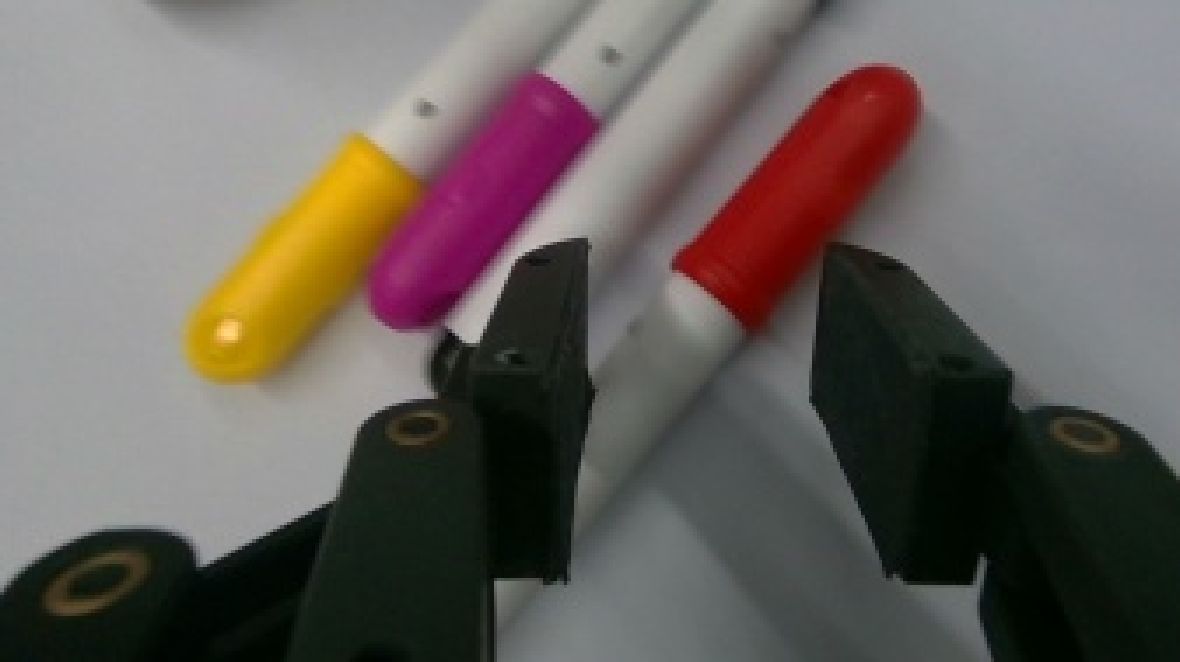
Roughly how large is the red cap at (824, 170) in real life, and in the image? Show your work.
Physical span: about 4.5 cm
Edge pixels: (714, 296), (906, 78)
Span in the image = sqrt((906 - 714)^2 + (296 - 78)^2) = 290 px
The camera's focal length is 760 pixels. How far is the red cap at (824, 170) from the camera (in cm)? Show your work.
Distance = focal length * physical span / span in the image = 760 * 4.5 / 290 = 11.8 cm
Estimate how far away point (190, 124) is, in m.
0.153
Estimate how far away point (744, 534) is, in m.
0.115
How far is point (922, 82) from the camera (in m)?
0.131
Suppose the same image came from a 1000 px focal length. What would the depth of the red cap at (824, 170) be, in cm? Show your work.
Distance = focal length * physical span / span in the image = 1000 * 4.5 / 290 = 15.5 cm
